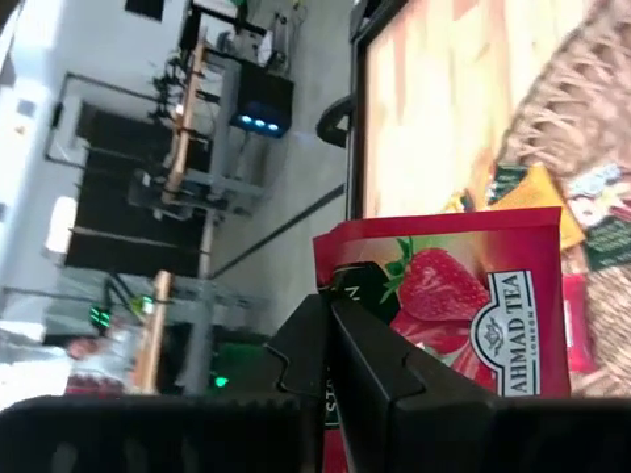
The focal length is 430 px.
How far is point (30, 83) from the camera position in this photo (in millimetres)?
3700

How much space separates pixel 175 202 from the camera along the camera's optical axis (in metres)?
3.873

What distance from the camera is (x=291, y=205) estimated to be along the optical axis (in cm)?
317.2

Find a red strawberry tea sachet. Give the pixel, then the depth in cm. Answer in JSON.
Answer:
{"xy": [444, 296], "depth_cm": 10.9}

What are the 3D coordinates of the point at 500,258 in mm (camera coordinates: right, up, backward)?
(47, -6, -111)

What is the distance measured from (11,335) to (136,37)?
2.952 metres

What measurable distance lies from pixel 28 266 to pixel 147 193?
47.48 inches

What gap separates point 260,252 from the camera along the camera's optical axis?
3.586 m

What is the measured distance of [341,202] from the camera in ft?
8.111

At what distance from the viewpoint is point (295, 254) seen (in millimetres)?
2921

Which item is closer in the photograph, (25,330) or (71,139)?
(25,330)

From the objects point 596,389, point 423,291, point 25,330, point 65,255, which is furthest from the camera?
point 65,255

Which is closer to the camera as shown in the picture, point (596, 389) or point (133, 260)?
point (596, 389)

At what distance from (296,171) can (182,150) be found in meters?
0.980

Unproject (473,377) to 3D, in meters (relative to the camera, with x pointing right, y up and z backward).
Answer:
(0.039, -0.035, -0.108)

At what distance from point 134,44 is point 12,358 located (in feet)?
9.987

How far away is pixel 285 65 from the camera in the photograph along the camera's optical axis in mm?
4004

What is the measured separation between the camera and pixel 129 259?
3.990 meters
